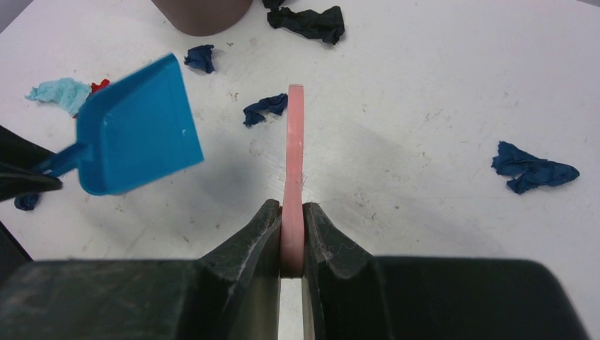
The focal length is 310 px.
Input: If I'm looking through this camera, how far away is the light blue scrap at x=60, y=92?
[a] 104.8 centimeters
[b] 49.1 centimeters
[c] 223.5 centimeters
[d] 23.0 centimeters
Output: [b]
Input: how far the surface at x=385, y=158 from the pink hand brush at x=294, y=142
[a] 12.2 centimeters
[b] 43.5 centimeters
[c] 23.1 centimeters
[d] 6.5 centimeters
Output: [c]
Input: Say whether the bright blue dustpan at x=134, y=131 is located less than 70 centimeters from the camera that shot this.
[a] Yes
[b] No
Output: [a]
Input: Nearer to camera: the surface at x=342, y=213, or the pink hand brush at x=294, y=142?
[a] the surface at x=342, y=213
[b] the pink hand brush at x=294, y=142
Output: [b]
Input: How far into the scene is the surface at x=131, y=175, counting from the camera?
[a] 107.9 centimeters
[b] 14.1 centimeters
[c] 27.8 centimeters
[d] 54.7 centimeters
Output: [c]
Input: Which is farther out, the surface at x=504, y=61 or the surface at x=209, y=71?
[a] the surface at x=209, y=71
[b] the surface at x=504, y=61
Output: [a]
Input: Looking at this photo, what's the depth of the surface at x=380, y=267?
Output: 3.2 centimeters
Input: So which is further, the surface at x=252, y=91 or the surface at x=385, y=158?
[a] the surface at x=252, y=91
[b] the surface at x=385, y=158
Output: [a]
